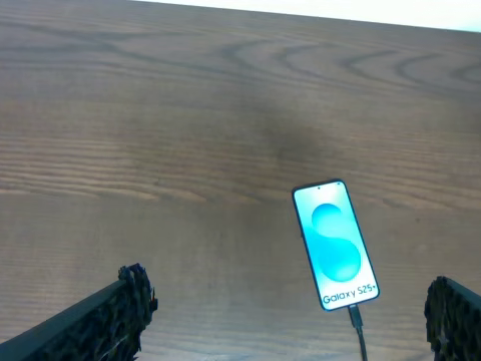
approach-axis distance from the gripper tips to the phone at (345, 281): 236 millimeters
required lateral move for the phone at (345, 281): right
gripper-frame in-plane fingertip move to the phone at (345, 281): right 70 millimeters; down 217 millimeters
